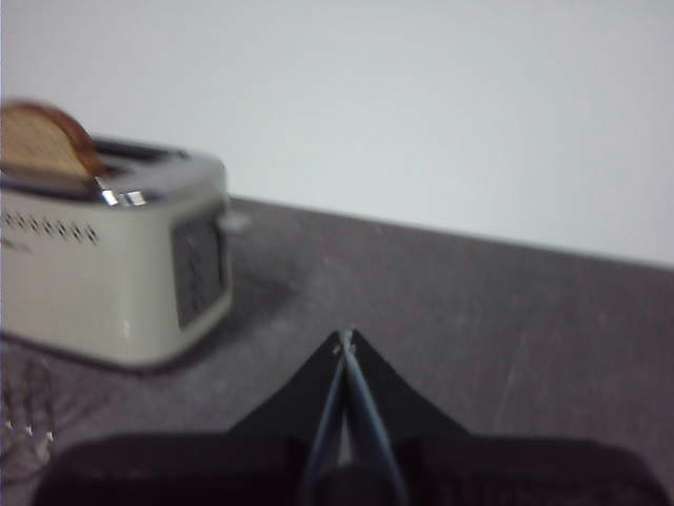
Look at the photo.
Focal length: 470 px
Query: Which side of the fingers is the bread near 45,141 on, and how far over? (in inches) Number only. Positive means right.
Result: -9.5
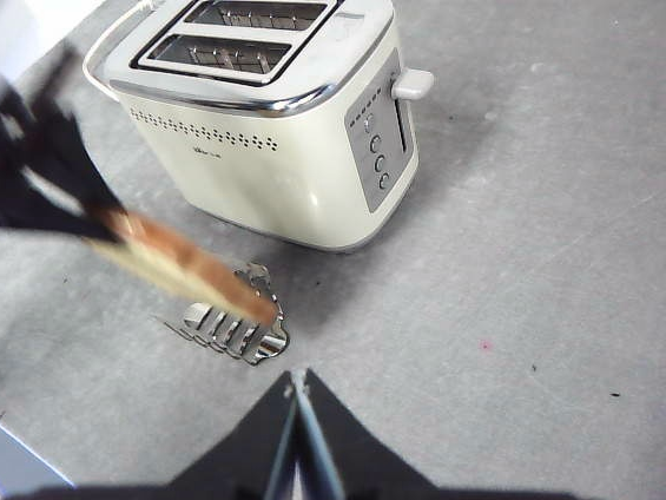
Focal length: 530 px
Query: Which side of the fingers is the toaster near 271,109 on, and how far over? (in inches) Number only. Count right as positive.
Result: -0.7
